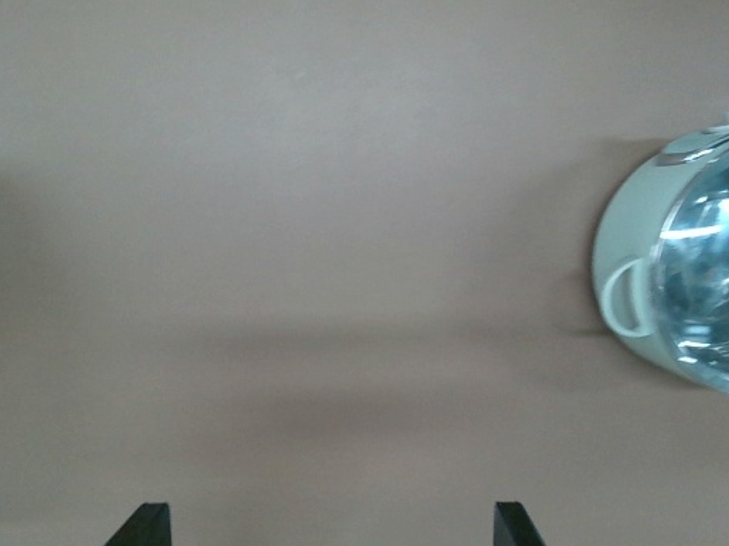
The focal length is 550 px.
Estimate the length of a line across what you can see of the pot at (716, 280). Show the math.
True size: about 23.7 cm
Opposite edges: (703, 130), (703, 384)
Size in pixels = 384 - 130 = 254 px
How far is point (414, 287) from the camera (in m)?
0.600
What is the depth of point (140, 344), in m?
0.601
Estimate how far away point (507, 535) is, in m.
0.135
